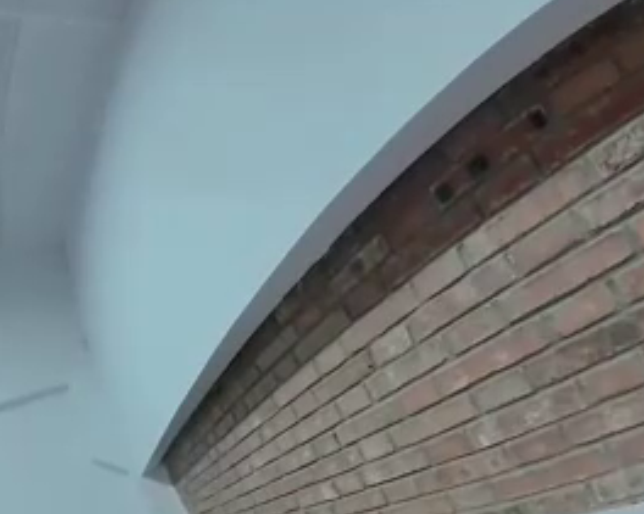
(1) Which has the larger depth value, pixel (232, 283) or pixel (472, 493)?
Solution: pixel (232, 283)
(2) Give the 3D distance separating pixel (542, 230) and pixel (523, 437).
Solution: 35.1 centimetres
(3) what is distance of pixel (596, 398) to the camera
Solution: 41.0 centimetres
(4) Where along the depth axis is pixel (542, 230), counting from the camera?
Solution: 49.2 centimetres
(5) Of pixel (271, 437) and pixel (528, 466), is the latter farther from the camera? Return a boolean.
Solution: false
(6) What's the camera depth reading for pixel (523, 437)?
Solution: 49.7 centimetres
